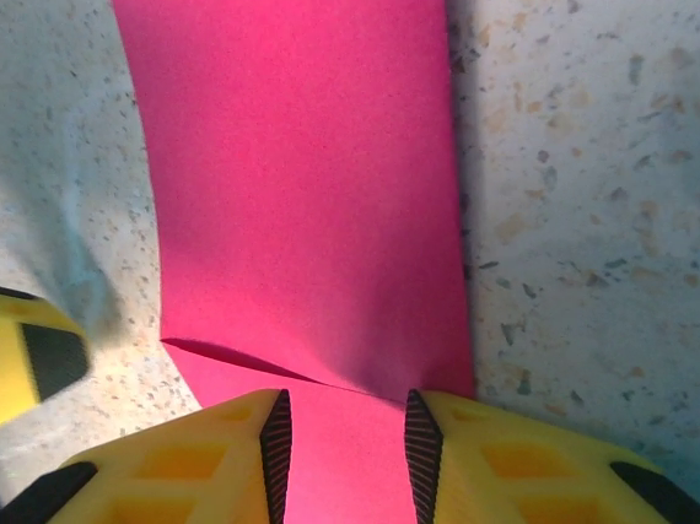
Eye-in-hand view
Q: camera view, up or down, to get the fingers pointed at the pink sheet at (287, 54)
A: Up.
Q: Determine the axial distance between the fingertips and the pink sheet at (287, 54).
A: Approx. 3 cm.
Q: Is the pink sheet at (287, 54) right of the gripper or left of it?
A: Left.
